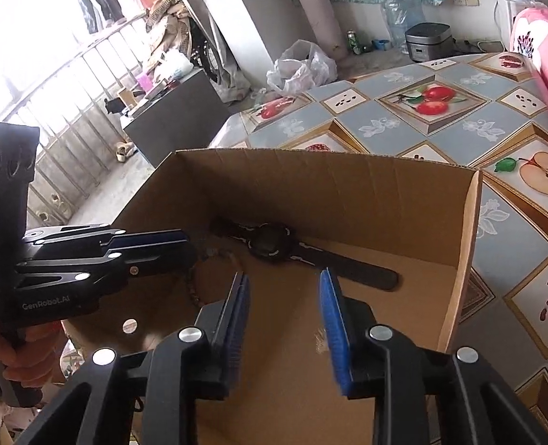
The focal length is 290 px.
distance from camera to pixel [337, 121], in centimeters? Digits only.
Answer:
42.3
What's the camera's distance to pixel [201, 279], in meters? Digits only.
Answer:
0.331
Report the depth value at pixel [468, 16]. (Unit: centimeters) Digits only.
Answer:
120.6
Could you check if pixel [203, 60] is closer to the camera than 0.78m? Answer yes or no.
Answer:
No
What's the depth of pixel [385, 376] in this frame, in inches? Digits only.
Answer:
2.5
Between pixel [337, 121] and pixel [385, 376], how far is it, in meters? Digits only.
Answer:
0.414
